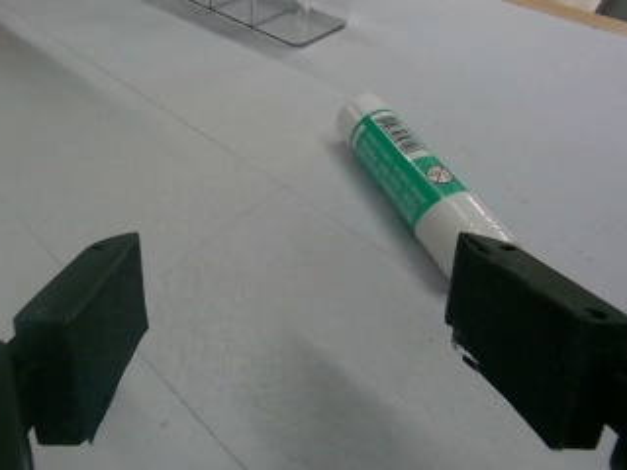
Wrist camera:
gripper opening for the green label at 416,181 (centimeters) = 2.3
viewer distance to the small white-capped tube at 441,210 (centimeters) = 15.3
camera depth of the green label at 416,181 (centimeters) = 16.3
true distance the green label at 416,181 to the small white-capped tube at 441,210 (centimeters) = 1.6
